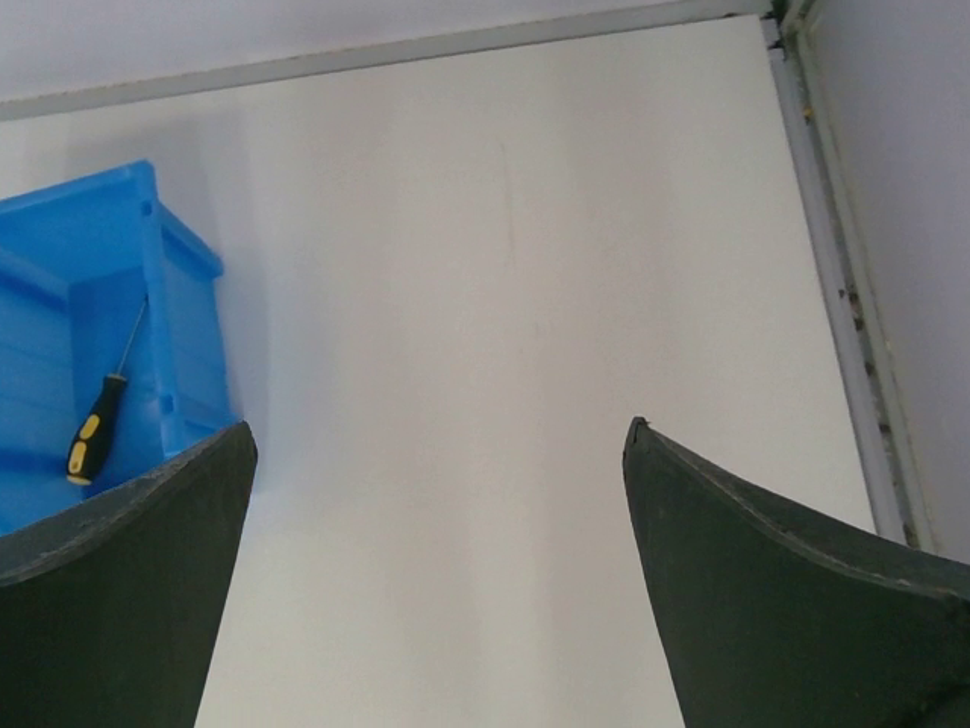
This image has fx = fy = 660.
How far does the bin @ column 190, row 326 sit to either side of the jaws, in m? left: 0.180
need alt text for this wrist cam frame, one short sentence Open gripper fingers over a mostly bare white surface, with a screwdriver in a blue bin at the left.
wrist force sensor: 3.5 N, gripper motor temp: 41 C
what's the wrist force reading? The wrist force sensor reads 3.5 N.
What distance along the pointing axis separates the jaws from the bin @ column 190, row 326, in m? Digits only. 0.234
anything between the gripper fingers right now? No, nothing
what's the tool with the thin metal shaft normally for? Turning screws
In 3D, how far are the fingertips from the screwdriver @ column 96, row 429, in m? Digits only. 0.431
